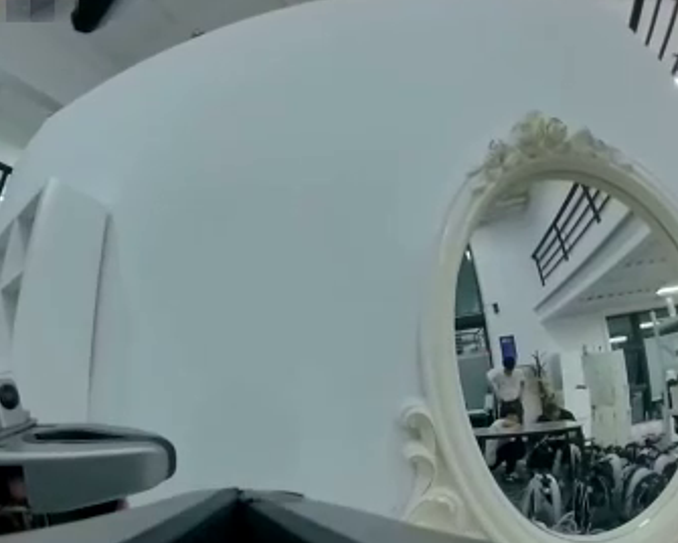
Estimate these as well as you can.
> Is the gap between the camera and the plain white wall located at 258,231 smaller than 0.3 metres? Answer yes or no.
no
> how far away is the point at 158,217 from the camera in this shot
about 0.826 metres
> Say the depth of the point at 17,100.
about 2.347 metres
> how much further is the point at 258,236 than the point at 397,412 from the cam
about 0.204 metres
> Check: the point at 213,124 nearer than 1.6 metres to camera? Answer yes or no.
yes
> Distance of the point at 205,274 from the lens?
about 0.691 metres
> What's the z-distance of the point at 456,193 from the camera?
about 0.541 metres
